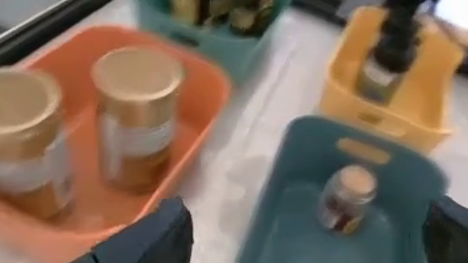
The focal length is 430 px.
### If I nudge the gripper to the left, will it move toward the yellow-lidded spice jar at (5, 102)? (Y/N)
Y

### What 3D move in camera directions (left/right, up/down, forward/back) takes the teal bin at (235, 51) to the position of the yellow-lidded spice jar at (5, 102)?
12.7 cm to the left; 6.9 cm down; 17.1 cm back

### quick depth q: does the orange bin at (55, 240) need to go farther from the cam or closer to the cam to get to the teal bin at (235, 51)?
farther

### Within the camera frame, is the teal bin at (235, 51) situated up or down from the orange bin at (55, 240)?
up

